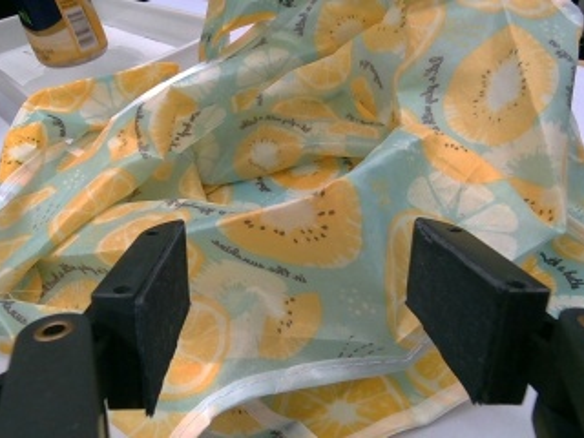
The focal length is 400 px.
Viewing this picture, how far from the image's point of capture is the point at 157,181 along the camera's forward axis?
0.22 metres

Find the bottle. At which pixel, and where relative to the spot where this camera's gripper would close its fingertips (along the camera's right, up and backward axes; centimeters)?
(62,28), offset (-17.9, 15.5, -18.2)

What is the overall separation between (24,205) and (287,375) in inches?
6.01

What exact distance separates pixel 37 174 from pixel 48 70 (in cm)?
34.2

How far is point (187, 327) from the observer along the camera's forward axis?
148 millimetres

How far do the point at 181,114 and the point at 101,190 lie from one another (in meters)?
0.06

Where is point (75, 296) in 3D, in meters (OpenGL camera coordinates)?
(-0.100, -0.036, -0.176)

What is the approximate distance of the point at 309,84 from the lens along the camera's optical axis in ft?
0.83

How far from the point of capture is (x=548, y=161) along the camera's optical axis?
0.15 metres

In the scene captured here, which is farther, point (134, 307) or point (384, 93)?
point (384, 93)

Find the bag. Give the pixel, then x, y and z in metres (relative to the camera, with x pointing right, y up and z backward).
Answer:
[291,165], at (-0.001, 0.036, -0.268)

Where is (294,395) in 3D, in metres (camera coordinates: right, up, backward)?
(0.001, -0.071, -0.159)

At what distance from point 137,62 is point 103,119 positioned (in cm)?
25.8

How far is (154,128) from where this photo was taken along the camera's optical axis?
0.677 ft

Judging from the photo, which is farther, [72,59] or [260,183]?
[72,59]

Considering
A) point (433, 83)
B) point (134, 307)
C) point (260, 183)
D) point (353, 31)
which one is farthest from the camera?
point (260, 183)

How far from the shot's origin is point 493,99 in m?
0.17

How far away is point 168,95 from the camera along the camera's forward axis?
0.685 feet

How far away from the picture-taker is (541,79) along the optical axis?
0.16 m
